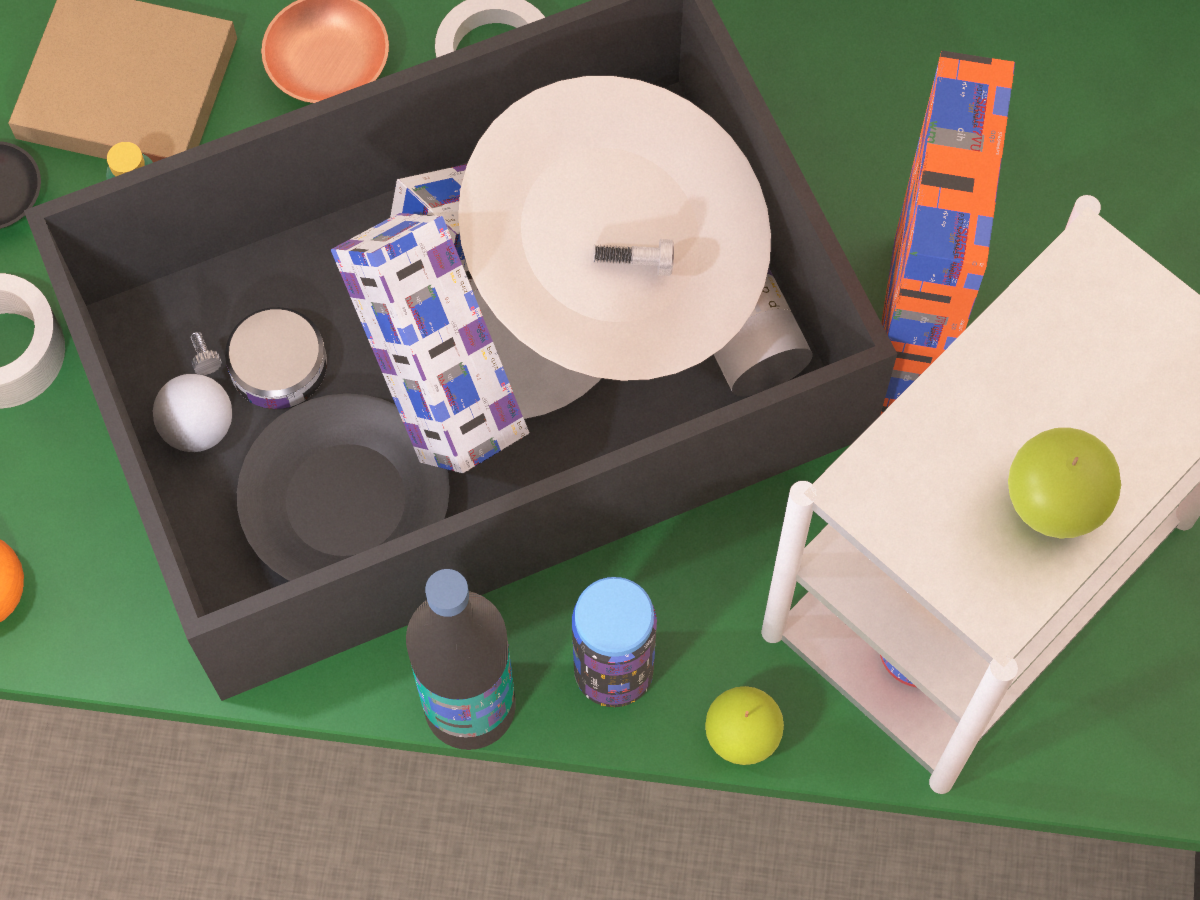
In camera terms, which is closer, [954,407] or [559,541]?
[954,407]

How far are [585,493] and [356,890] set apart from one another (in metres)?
1.001

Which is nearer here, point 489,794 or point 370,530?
point 370,530

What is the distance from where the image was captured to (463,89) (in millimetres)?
2001

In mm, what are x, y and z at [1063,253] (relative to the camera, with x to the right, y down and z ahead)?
(342, -145, 1720)

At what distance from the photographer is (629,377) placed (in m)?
1.896

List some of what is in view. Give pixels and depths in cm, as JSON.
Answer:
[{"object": "jar", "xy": [614, 642], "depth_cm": 178.8}, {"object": "bottle", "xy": [461, 663], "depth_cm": 172.4}]

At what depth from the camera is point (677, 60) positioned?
6.923ft

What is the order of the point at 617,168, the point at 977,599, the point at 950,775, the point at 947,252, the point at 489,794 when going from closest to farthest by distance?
the point at 977,599
the point at 947,252
the point at 950,775
the point at 617,168
the point at 489,794

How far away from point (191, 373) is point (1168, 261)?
0.871m

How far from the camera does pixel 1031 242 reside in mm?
2087

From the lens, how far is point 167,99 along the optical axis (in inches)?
83.06

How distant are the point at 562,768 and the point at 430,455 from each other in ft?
0.922

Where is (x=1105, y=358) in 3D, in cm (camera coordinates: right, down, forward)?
(36.6, -6.6, 168.8)

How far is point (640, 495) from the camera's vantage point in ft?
6.256

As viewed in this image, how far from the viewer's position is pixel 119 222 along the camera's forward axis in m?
1.962

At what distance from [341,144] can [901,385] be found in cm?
51.9

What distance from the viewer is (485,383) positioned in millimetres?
1898
